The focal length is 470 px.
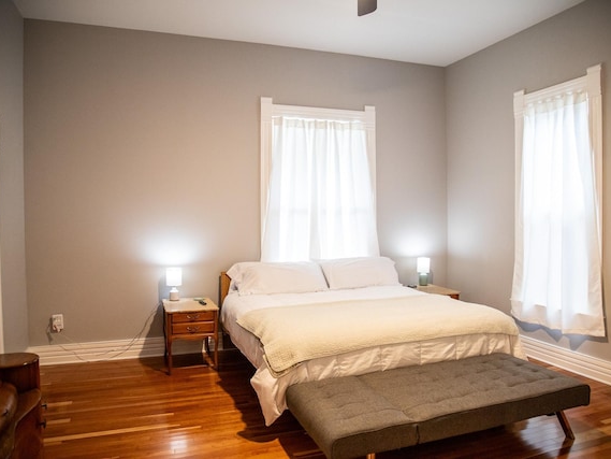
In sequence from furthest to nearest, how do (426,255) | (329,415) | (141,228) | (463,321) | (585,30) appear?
(426,255)
(141,228)
(585,30)
(463,321)
(329,415)

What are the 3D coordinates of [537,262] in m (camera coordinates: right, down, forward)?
(2.02, 0.29, 4.04)

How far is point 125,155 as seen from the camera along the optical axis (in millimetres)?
4236

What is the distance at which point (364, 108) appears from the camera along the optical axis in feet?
16.1

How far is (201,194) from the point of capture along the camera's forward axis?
174 inches

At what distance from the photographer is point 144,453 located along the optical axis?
8.27 feet

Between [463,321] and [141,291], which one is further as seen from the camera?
[141,291]

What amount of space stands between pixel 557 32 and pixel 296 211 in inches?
108

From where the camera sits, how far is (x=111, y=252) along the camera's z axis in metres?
4.21

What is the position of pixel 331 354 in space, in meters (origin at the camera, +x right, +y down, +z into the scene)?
(0.15, 0.71, 2.67)

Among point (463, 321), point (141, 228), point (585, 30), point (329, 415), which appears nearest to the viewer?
point (329, 415)

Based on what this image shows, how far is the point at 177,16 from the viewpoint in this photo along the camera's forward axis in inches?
155

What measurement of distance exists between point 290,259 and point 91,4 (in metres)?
2.73

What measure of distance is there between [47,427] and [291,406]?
5.00 ft

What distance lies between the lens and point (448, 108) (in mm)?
5235

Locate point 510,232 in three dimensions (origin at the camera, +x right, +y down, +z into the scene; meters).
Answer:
(1.94, 0.03, 4.40)

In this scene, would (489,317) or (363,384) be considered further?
(489,317)

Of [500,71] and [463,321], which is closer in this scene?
[463,321]

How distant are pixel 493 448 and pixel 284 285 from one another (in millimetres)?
2134

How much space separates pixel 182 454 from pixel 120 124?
2.92 meters

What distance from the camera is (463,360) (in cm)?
292

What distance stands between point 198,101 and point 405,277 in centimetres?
281

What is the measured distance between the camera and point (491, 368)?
2.77 m
